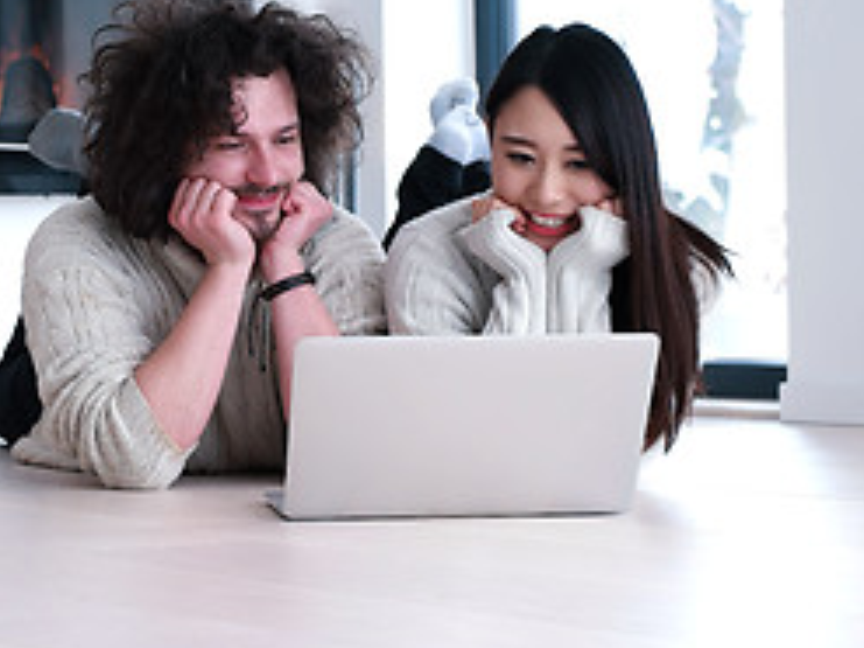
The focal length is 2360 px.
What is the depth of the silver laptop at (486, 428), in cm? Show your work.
Opposite edges: (288, 430), (645, 425)
Physical size ≈ 33.1 cm
Size in pixels = √((645 − 288)² + (430 − 425)²) = 357 px
Depth = focal length × physical size / size in pixels = 2360 × 33.1 / 357 = 218.8 cm
